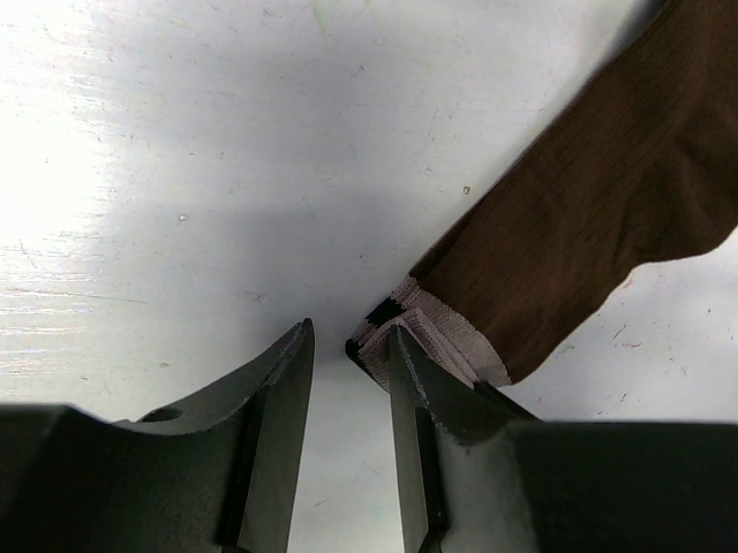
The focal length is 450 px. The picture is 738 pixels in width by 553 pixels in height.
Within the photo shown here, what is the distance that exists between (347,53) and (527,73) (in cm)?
5.8

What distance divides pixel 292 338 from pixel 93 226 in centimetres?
5.9

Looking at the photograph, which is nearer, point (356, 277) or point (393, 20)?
point (393, 20)

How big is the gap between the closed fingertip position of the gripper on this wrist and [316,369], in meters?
0.023

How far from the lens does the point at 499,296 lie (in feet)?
0.552

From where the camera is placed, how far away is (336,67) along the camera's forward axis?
4.65 inches

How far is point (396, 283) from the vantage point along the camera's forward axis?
0.157 m

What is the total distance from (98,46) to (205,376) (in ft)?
0.316

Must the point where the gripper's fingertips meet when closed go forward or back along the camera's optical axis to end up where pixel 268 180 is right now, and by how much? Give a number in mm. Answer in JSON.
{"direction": "back", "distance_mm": 24}

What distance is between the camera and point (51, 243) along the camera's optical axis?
113 millimetres

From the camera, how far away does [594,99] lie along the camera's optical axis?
5.71 inches

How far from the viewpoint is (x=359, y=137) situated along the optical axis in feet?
0.422

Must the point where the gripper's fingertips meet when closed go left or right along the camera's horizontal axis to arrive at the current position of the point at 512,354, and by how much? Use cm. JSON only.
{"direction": "right", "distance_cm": 6.5}

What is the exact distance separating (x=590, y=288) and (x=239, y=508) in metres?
0.161

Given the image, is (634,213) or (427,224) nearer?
(427,224)

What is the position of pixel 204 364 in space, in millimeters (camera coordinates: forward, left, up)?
(145, 52, -27)

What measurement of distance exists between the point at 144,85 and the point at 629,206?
0.542 ft

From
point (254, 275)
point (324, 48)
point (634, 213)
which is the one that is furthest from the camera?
point (634, 213)

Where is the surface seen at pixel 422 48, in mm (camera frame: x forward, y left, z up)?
(123, -15, 64)

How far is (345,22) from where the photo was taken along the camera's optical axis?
0.374 feet

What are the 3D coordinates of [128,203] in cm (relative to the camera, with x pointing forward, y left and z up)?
(11.6, 6.2, 2.0)

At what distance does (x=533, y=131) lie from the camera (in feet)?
0.485

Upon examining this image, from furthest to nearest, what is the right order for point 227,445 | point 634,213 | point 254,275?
point 634,213 → point 254,275 → point 227,445

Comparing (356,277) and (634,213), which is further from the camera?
(634,213)

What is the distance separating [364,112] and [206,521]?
0.105 metres

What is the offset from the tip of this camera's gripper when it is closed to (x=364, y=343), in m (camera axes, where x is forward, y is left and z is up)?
(0.010, -0.005, -0.005)

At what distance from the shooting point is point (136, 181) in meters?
0.114
